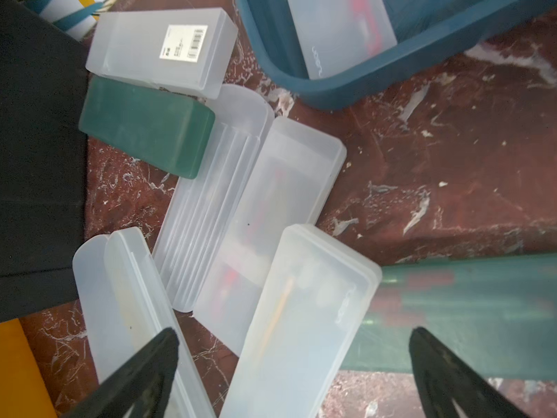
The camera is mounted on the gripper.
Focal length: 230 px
The z-distance from the camera to pixel [29, 398] is 32 cm.
The z-distance from the camera to pixel [94, 212] is 33 cm.
The z-distance from the camera to pixel [219, 222] is 25 cm.
The z-distance from the camera to pixel [46, 27] is 30 cm.
The z-distance from the camera to pixel [388, 177] is 20 cm.
The z-distance from the camera to pixel [485, 310] is 15 cm.
In camera coordinates, pixel [371, 396] has a depth of 19 cm.
